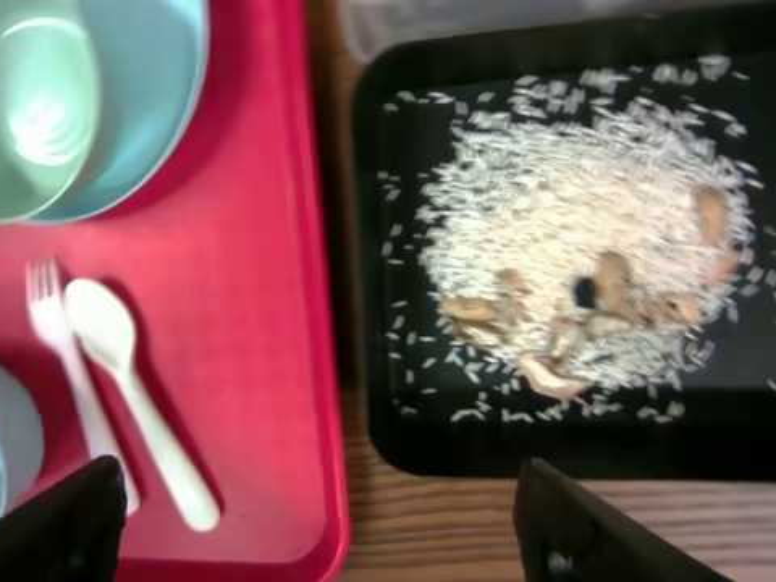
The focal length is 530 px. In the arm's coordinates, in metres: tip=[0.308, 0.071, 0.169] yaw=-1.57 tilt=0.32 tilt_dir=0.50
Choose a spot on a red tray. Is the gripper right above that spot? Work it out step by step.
Red tray: pixel (206, 249)
Going straight down, the gripper lands at: (372, 314)
Error right in the image ≈ -0.090 m
Error up in the image ≈ 0.029 m
Image right, in the arm's axes = (cos(yaw), sin(yaw)) = (cos(-1.57), sin(-1.57)) = (0.001, -1.000)
Image up, in the arm's axes = (-sin(yaw), cos(yaw)) = (1.000, 0.001)
Move = error right × image right + error up × image up = -0.090 × (0.001, -1.000) + 0.029 × (1.000, 0.001) = (0.029, 0.090) m
Goal = tip + move = (0.308, 0.071) + (0.029, 0.090) = (0.337, 0.161) m
Length of the move = √(0.029² + 0.090²) = 0.095 m
Lined up (within 0.02 m)? 0.095 ≥ 0.02, so no
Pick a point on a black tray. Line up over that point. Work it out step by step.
Black tray: pixel (755, 434)
Going straight down, the gripper lands at: (372, 314)
Error right in the image ≈ 0.178 m
Error up in the image ≈ -0.052 m
Image right, in the arm's axes = (cos(yaw), sin(yaw)) = (cos(-1.57), sin(-1.57)) = (0.001, -1.000)
Image up, in the arm's axes = (-sin(yaw), cos(yaw)) = (1.000, 0.001)
Move = error right × image right + error up × image up = 0.178 × (0.001, -1.000) + (-0.052) × (1.000, 0.001) = (-0.052, -0.178) m
Goal = tip + move = (0.308, 0.071) + (-0.052, -0.178) = (0.256, -0.107) m
Length of the move = √((-0.052)² + (-0.178)²) = 0.185 m
Already lined up (within 0.02 m)? 0.185 ≥ 0.02, so no
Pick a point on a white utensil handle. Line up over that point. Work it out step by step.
White utensil handle: pixel (181, 476)
Going straight down, the gripper lands at: (372, 314)
Error right in the image ≈ -0.106 m
Error up in the image ≈ -0.098 m
Image right, in the arm's axes = (cos(yaw), sin(yaw)) = (cos(-1.57), sin(-1.57)) = (0.001, -1.000)
Image up, in the arm's axes = (-sin(yaw), cos(yaw)) = (1.000, 0.001)
Move = error right × image right + error up × image up = -0.106 × (0.001, -1.000) + (-0.098) × (1.000, 0.001) = (-0.098, 0.106) m
Goal = tip + move = (0.308, 0.071) + (-0.098, 0.106) = (0.210, 0.177) m
Length of the move = √((-0.098)² + 0.106²) = 0.144 m
Already lined up (within 0.02 m)? 0.144 ≥ 0.02, so no
